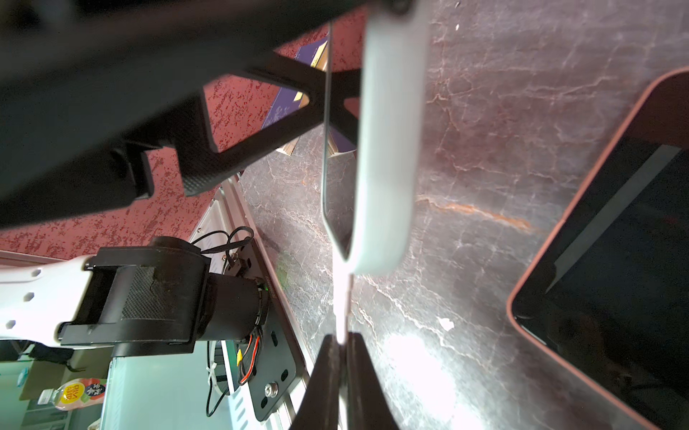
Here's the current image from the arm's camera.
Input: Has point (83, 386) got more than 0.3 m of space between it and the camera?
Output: yes
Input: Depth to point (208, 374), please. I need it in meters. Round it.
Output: 0.32 m
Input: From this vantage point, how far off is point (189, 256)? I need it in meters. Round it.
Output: 0.22 m
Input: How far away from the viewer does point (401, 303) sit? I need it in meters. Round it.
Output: 0.18 m
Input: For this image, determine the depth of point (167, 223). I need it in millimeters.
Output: 509 mm
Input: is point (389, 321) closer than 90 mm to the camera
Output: no
